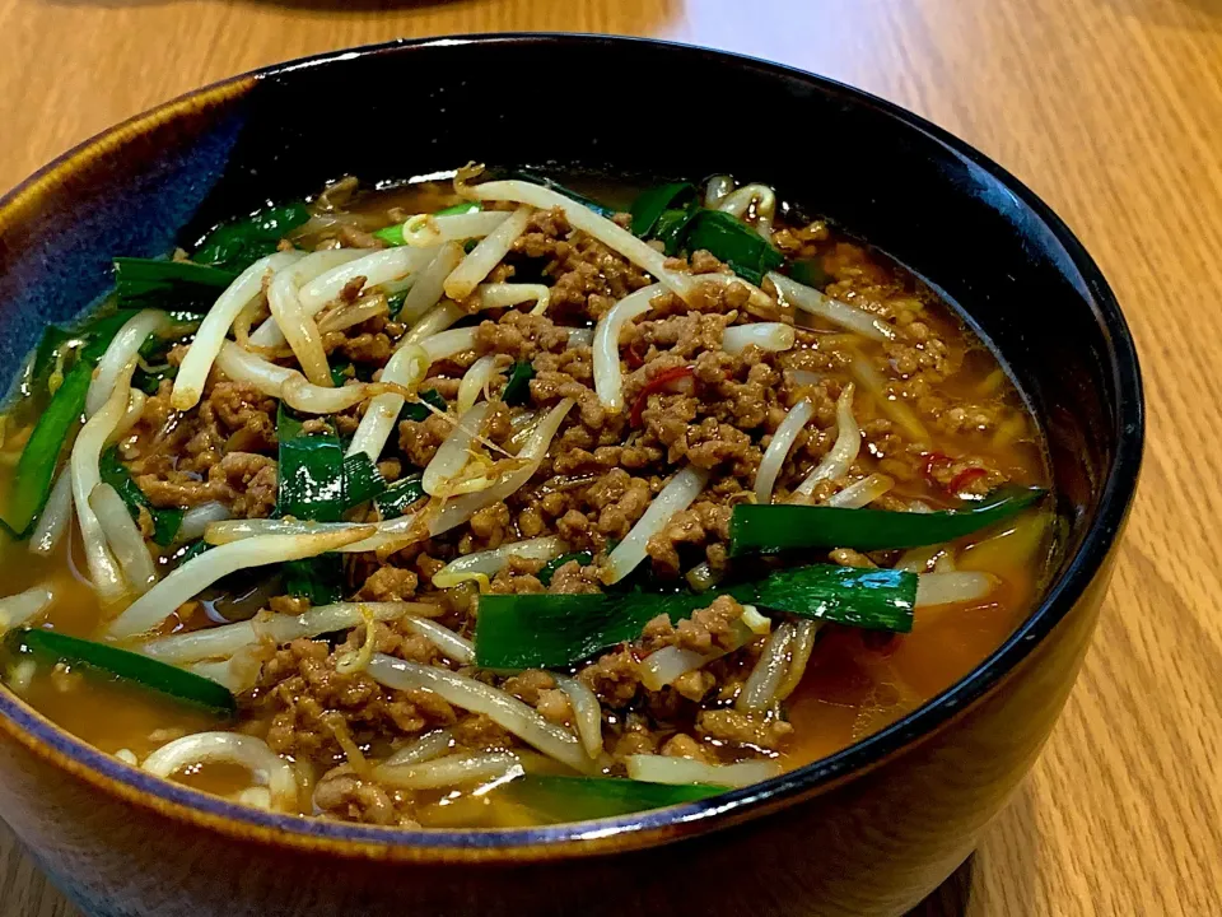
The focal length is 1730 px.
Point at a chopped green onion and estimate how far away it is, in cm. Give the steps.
Position in the image: (632, 614)
Edge pixels: (475, 633), (914, 587)
Size in pixels = √((914 − 475)² + (633 − 587)²) = 441 px
Real size ≈ 5.8 cm
Distance = focal length × real size / size in pixels = 1730 × 5.8 / 441 = 22.8 cm
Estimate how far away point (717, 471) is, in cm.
24.7
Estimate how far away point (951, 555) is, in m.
0.244
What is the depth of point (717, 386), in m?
0.251
